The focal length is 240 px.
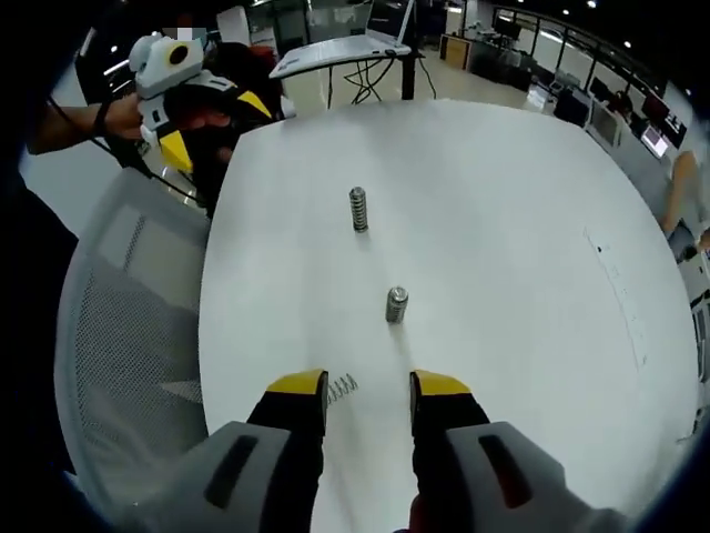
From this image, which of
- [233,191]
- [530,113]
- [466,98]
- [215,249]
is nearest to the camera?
[215,249]

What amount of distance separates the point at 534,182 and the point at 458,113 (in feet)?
0.824

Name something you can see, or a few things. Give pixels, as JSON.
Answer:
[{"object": "mesh chair", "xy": [122, 334]}]

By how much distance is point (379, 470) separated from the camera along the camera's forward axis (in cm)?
15.0

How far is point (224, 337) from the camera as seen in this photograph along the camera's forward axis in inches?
8.42

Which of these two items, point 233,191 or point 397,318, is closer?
point 397,318

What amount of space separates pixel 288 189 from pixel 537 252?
35.0 centimetres

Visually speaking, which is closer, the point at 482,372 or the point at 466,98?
the point at 482,372

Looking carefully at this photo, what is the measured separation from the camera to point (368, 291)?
23.1 cm

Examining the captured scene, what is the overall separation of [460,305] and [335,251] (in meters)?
0.144

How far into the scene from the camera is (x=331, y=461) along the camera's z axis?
155mm

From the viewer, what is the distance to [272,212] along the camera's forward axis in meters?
0.291

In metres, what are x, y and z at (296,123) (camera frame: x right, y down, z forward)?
(-0.144, -0.317, 0.416)

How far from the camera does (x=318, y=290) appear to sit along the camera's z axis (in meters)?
0.234

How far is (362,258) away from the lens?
24.9 cm

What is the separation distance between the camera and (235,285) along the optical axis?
242 millimetres

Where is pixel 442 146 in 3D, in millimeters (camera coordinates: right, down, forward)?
(134, -216, 346)

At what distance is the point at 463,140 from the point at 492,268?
27.1cm
